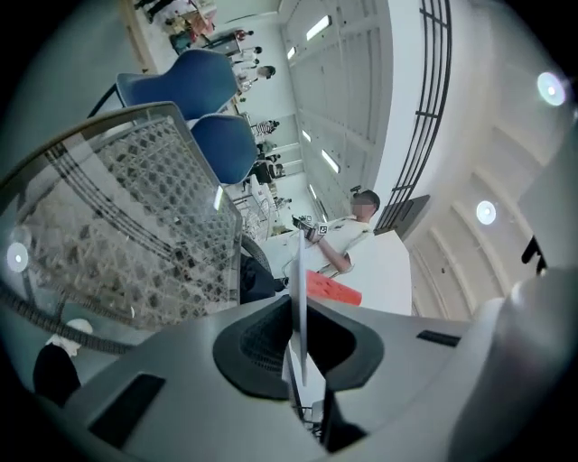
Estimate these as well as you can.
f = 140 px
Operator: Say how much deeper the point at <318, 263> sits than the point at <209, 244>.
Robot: Around 52.7 centimetres
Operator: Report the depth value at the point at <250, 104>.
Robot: Around 373.2 centimetres
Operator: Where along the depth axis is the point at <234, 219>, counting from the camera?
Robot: Around 64.3 centimetres
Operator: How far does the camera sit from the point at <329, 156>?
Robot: Around 338.8 centimetres
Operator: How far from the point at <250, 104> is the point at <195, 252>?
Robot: Around 576.4 centimetres
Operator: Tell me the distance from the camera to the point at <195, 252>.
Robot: Around 33.8 centimetres
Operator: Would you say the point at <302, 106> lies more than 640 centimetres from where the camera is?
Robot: No
